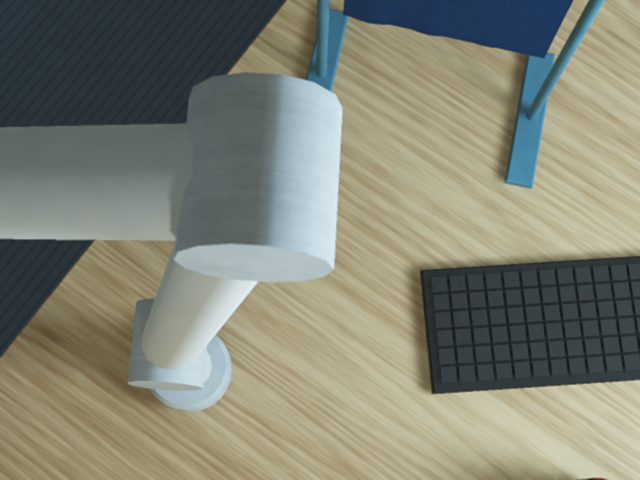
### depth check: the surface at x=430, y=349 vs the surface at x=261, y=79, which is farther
surface at x=430, y=349

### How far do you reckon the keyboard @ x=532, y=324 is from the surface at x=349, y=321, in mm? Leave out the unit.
190

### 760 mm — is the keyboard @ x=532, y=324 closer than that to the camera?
no

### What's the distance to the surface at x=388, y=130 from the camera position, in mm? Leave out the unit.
1124

